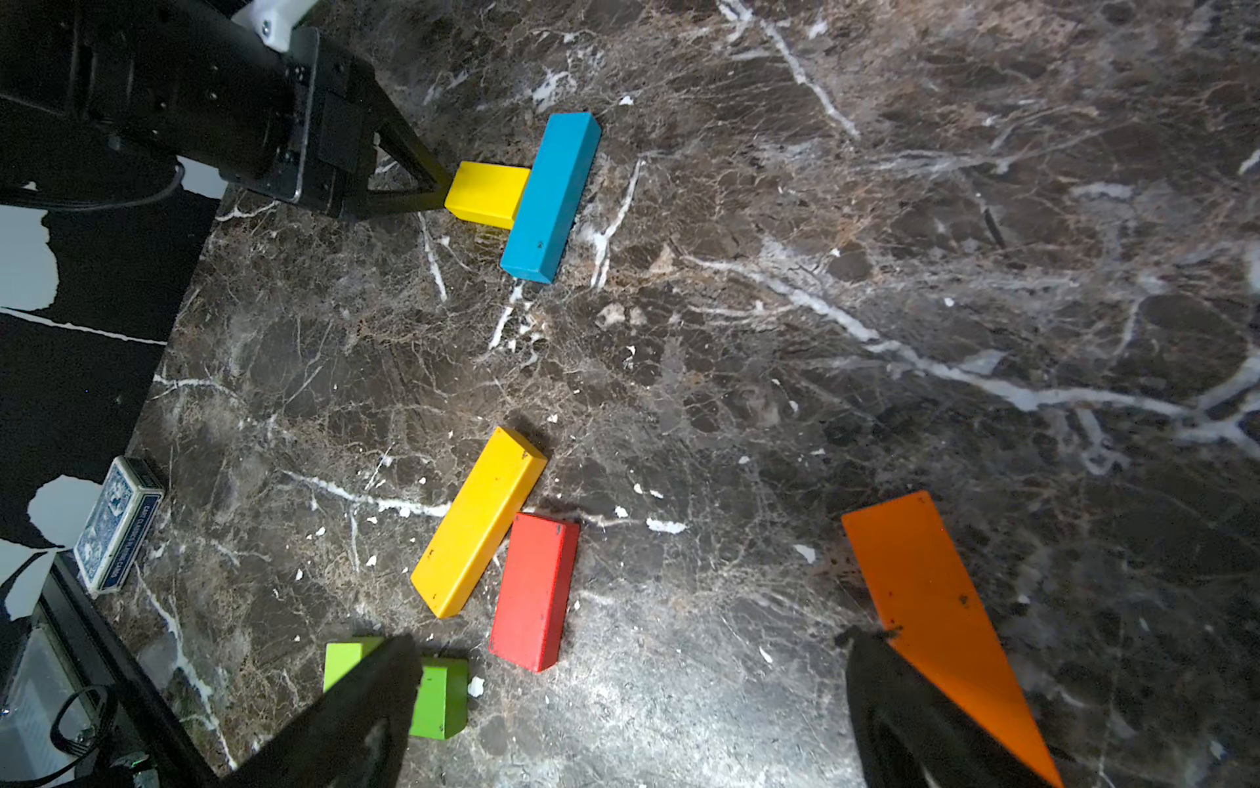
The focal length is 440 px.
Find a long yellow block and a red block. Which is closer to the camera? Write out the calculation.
Long yellow block: pixel (509, 466), depth ≈ 22.0 cm
Red block: pixel (531, 609), depth ≈ 20.0 cm
Depths: 20.0 < 22.0
Answer: red block
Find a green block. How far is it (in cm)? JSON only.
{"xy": [440, 715], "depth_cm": 20.9}
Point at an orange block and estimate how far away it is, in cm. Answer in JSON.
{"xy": [916, 576], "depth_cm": 14.5}
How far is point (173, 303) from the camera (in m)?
0.475
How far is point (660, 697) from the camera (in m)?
0.184
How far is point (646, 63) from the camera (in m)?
0.254
